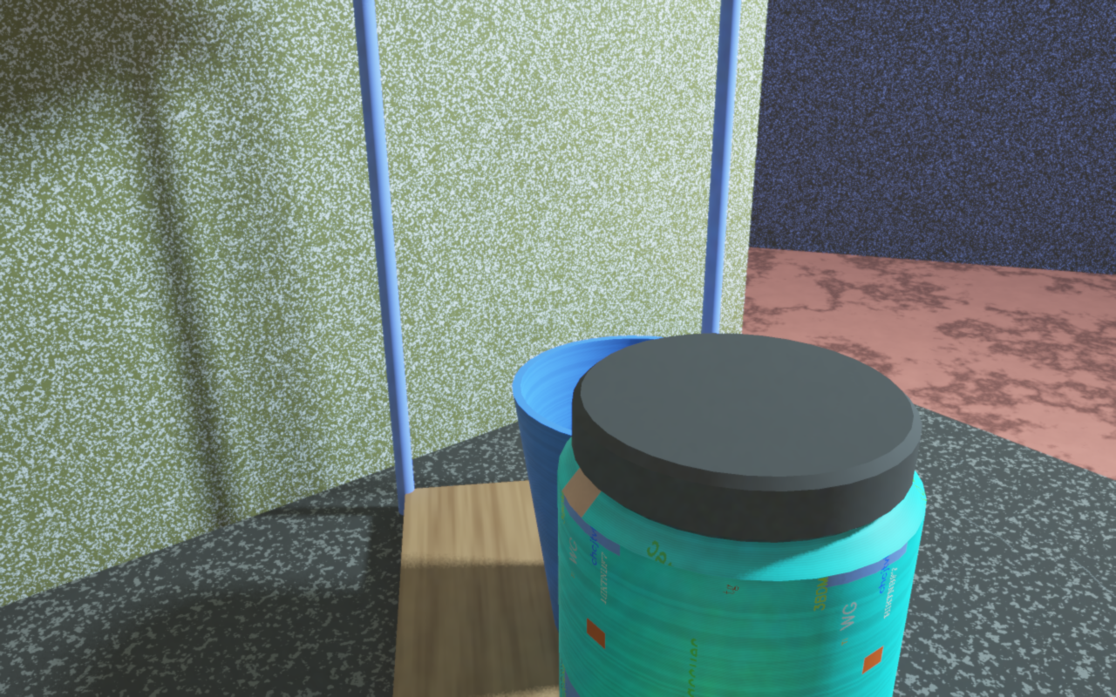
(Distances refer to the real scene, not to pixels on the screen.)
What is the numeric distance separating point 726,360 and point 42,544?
33.7 centimetres

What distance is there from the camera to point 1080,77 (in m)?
2.618

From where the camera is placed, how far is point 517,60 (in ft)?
1.558

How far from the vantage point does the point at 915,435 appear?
184 mm

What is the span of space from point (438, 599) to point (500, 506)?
7.2cm

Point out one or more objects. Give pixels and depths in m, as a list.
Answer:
- jar (736, 522): 0.170 m

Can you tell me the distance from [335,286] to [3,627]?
8.08 inches

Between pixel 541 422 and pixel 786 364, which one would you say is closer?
pixel 786 364

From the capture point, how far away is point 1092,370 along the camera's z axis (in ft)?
6.955

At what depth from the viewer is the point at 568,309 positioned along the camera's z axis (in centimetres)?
55.3

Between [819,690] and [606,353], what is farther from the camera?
[606,353]

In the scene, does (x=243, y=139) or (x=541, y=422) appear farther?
(x=243, y=139)

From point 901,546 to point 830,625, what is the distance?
0.022m

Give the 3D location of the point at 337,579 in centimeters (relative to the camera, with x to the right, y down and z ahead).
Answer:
(-9.8, 10.3, 39.6)

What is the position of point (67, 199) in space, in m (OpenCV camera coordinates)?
(-0.200, -0.061, 0.362)

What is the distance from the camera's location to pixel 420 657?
13.08 inches

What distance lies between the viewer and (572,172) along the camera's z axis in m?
0.521

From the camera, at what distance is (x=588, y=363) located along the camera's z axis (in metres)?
0.353
